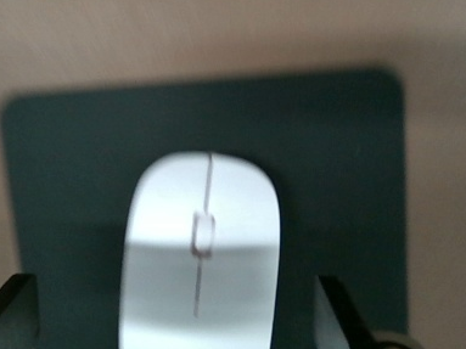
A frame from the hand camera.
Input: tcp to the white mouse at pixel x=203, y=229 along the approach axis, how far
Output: 9 millimetres
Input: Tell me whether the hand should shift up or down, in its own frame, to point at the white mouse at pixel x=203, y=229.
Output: Up
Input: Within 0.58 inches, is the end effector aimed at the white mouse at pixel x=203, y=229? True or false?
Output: False
